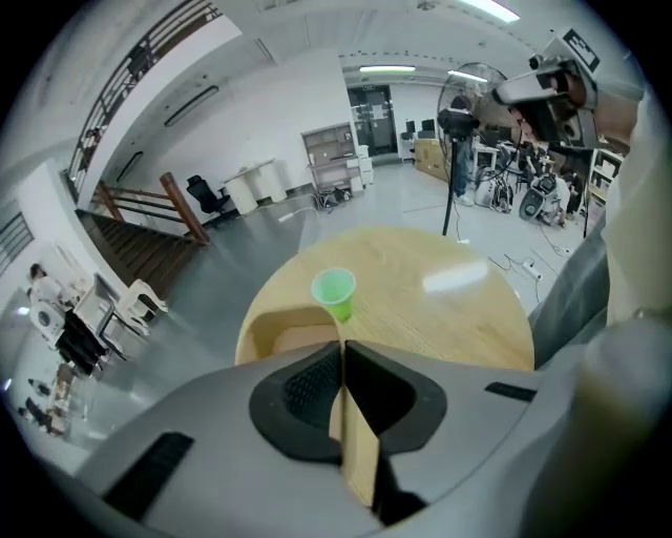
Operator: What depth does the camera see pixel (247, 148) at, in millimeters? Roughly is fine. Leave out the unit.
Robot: 2383
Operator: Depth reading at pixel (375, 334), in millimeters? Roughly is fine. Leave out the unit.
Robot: 259
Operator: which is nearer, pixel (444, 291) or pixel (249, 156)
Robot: pixel (444, 291)
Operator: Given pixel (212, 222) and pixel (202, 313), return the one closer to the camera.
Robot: pixel (202, 313)
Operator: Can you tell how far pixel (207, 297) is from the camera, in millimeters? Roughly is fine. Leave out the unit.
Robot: 1159
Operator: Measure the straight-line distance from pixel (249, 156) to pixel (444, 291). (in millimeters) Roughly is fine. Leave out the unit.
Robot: 3675
